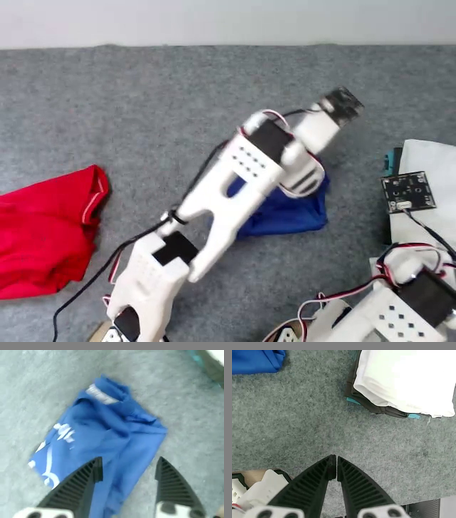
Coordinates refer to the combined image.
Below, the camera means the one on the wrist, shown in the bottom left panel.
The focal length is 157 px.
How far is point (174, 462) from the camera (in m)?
0.225
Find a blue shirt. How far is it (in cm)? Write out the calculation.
Position in the image: (101, 437)
Endpoints: (60, 416), (140, 476)
Span in the image = √((140 - 60)² + (476 - 416)²) = 100 px
Real span ≈ 13.8 cm
Distance from the camera = focal length · real span / span in the image = 157 · 13.8 / 100 = 21.7 cm
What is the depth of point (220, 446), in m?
0.220
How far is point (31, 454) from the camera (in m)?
0.237
